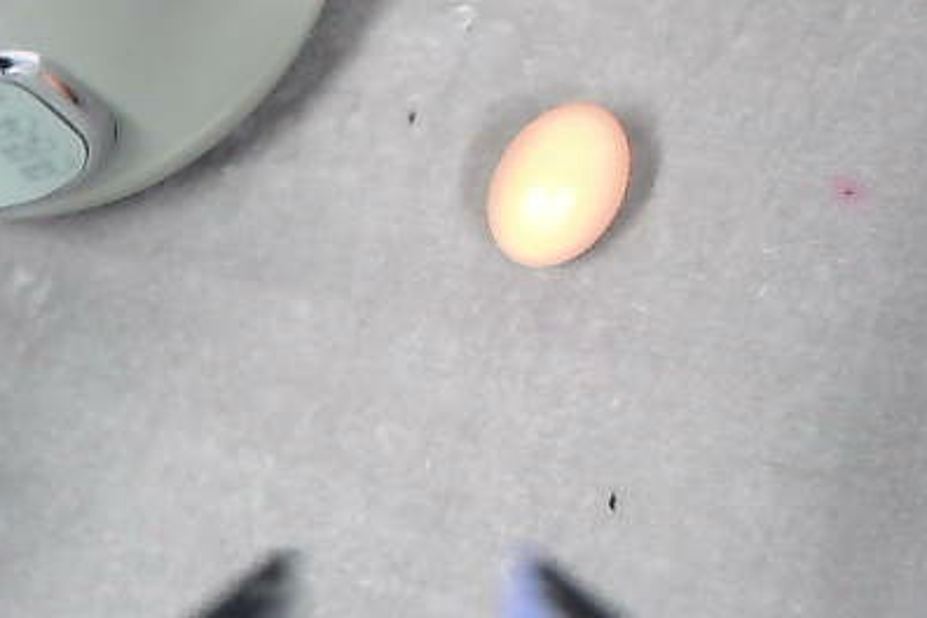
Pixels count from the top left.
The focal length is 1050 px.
Query: Can you estimate how wide the egg actually is? In inches, please. Answer in JSON.
Result: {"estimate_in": 1.7}
